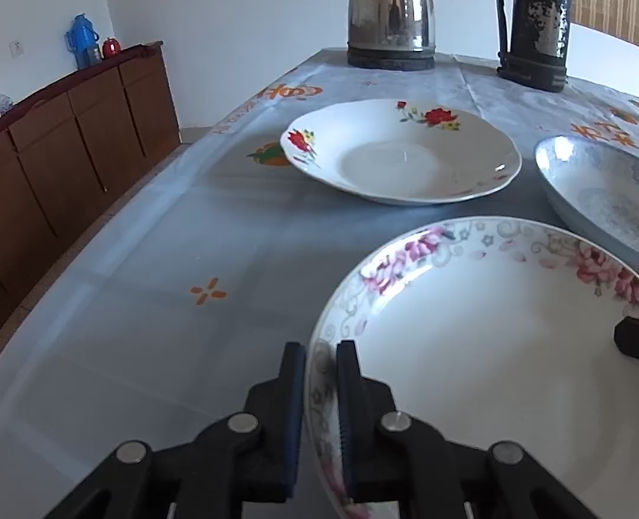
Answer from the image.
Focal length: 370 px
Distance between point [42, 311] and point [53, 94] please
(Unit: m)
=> Best guess: 1.811 metres.
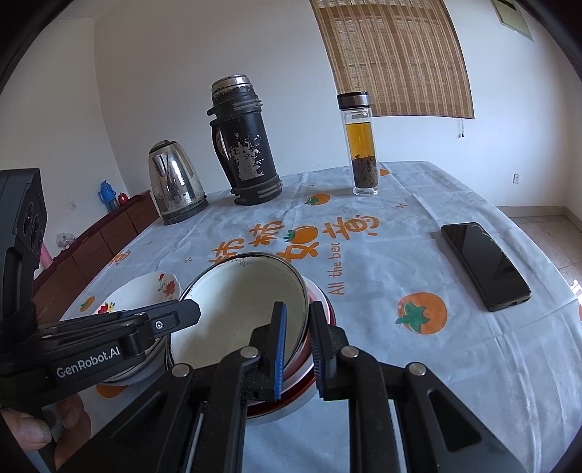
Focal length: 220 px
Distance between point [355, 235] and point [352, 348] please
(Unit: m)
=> Best guess: 0.257 metres.
